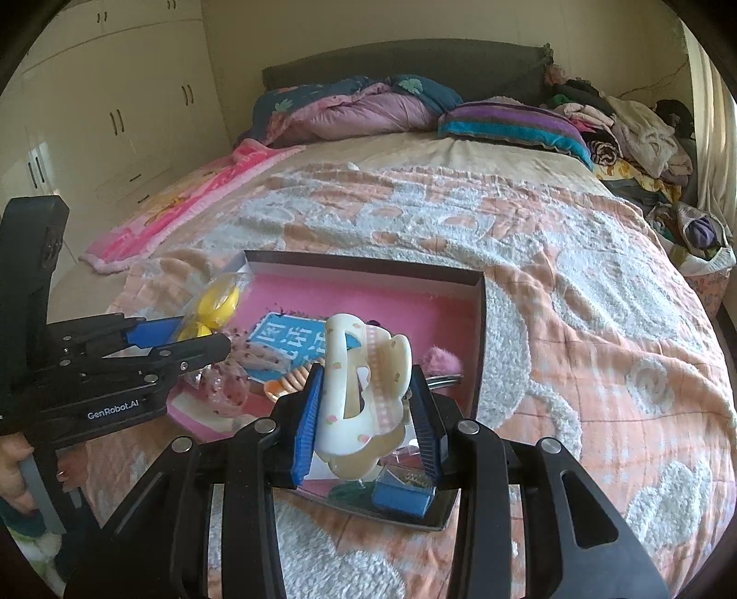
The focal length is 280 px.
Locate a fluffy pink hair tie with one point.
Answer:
(442, 362)

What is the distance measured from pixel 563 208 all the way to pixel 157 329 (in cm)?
62.9

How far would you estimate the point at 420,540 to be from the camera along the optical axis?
132mm

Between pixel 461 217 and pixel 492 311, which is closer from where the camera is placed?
pixel 492 311

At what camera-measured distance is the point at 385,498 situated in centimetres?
12.2

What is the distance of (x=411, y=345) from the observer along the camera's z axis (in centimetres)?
24.9

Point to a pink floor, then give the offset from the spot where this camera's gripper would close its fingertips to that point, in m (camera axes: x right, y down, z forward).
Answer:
[415,300], offset (0.049, -0.039, 0.159)

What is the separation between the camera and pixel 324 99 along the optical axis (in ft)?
3.324

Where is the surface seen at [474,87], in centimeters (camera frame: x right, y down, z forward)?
(67.8, -135.0, 129.6)

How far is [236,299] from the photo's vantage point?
0.178m

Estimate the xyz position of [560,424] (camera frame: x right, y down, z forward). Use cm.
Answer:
(14.9, 9.3, 16.3)

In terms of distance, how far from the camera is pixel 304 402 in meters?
0.089

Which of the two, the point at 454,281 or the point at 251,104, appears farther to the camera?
the point at 251,104

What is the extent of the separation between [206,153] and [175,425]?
9.351ft

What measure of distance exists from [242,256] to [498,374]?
13.10 inches

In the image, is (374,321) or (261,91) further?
(261,91)

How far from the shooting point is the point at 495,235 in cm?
37.7

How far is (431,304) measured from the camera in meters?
0.282

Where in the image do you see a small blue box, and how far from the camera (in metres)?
(403,498), 0.120 metres

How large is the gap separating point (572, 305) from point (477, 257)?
13.2cm

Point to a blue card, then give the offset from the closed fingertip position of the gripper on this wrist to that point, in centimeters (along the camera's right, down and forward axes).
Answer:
(286,343), offset (-7.8, 0.3, 13.5)
